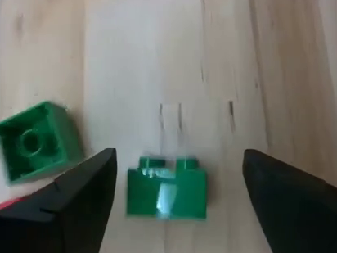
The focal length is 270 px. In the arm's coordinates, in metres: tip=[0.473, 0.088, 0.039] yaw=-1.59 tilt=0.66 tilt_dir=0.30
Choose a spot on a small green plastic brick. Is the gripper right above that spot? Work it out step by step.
Small green plastic brick: pixel (166, 192)
Where the gripper would land: (190, 165)
Offset right in the picture ≈ -0.008 m
Offset up in the picture ≈ -0.012 m
Picture right, in the arm's axes = (cos(yaw), sin(yaw)) = (cos(-1.59), sin(-1.59)) = (-0.019, -1.000)
Picture up, in the arm's axes = (-sin(yaw), cos(yaw)) = (1.000, -0.019)
Move = offset right × picture right + offset up × picture up = -0.008 × (-0.019, -1.000) + (-0.012) × (1.000, -0.019) = (-0.012, 0.008) m
Target = tip + move = (0.473, 0.088) + (-0.012, 0.008) = (0.461, 0.096) m
Distance to move = √((-0.012)² + 0.008²) = 0.014 m
Lined up (within 0.02 m)? 0.014 < 0.02, so yes
